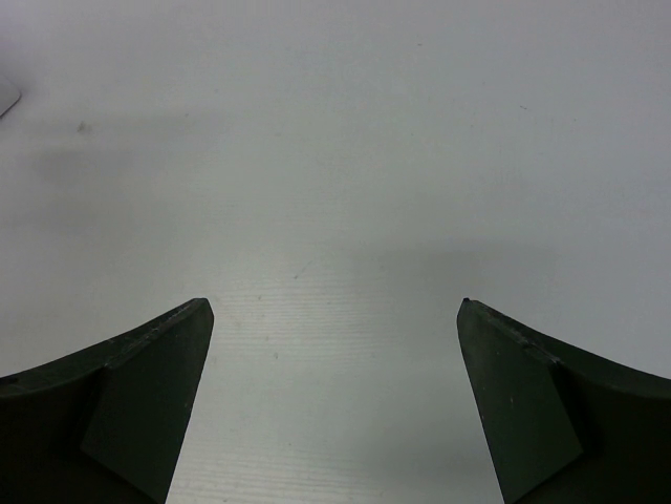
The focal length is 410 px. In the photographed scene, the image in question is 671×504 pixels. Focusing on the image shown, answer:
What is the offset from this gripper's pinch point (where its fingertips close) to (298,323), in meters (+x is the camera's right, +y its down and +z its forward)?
(-0.028, 0.041, 0.198)

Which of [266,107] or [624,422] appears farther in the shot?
[266,107]

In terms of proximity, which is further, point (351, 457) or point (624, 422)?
point (351, 457)

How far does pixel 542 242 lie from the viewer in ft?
1.147

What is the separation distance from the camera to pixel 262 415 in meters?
0.329

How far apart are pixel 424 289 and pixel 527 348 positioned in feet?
0.836

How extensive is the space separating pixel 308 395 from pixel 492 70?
345 millimetres

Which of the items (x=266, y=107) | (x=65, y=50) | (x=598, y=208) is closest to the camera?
(x=598, y=208)

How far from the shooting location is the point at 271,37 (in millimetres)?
429

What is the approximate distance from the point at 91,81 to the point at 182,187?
0.555ft

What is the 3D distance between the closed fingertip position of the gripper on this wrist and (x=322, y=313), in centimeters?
20.1

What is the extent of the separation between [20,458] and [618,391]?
9.3 centimetres

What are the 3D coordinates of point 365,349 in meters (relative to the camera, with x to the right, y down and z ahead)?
(0.027, 0.080, 0.337)

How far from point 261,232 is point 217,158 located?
0.293ft

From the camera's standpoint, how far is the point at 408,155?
0.381 metres

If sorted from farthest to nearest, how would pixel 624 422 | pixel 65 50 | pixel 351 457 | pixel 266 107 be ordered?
pixel 65 50 → pixel 266 107 → pixel 351 457 → pixel 624 422

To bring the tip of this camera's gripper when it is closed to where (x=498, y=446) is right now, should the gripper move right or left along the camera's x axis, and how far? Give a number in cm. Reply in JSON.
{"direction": "right", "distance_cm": 4.5}

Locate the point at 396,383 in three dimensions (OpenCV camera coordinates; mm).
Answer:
(52, 106, 328)

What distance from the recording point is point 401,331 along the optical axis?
33.9 cm

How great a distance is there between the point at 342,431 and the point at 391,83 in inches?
12.54

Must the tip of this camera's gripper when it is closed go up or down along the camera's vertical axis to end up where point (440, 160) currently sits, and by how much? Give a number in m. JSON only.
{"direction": "up", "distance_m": 0.103}

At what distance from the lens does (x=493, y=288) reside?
342 mm

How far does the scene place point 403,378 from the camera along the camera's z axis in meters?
0.329

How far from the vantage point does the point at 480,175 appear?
370 millimetres

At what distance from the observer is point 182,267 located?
14.48 inches

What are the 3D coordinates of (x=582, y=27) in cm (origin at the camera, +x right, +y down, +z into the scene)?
(24.8, -22.0, 40.4)

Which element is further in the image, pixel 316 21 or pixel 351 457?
pixel 316 21
